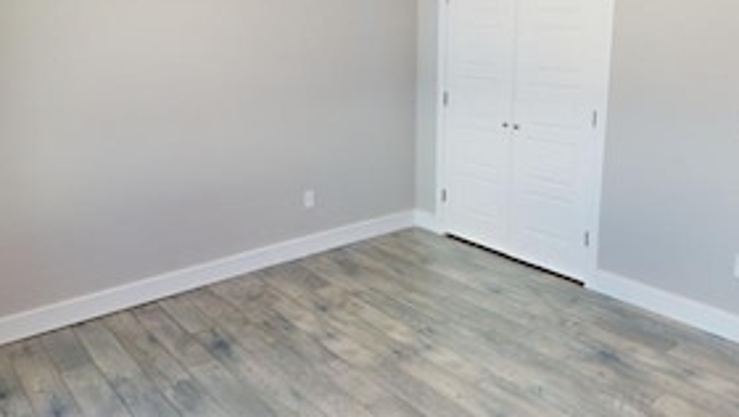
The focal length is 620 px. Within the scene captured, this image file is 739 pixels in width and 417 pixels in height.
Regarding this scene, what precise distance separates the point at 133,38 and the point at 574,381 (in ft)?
8.88

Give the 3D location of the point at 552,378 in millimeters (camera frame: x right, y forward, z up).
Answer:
(808, 2834, -724)

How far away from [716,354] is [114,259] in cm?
306

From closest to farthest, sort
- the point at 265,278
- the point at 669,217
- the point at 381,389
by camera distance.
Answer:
1. the point at 381,389
2. the point at 669,217
3. the point at 265,278

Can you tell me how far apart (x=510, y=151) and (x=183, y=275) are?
216 cm

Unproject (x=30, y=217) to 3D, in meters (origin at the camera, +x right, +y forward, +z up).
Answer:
(-1.66, 3.07, -0.02)

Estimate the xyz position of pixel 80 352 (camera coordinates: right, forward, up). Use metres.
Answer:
(-1.37, 3.05, -0.66)

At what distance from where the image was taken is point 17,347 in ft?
10.1

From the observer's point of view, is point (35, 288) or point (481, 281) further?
point (481, 281)

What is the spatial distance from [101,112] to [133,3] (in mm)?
585

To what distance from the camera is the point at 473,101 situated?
413 centimetres

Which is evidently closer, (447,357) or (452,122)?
(447,357)

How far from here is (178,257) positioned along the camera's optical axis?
364cm

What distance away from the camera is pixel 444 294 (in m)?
3.65

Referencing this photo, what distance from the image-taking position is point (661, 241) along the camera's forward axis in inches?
131

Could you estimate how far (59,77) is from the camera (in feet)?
9.76

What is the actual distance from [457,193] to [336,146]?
94cm

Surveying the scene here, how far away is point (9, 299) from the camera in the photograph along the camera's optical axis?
122 inches

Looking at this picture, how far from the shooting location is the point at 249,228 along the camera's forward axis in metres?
3.91

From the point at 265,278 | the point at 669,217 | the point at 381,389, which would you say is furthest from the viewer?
the point at 265,278

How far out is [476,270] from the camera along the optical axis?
13.0ft

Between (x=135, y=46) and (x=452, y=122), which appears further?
(x=452, y=122)

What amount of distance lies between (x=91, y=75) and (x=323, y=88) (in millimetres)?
1449
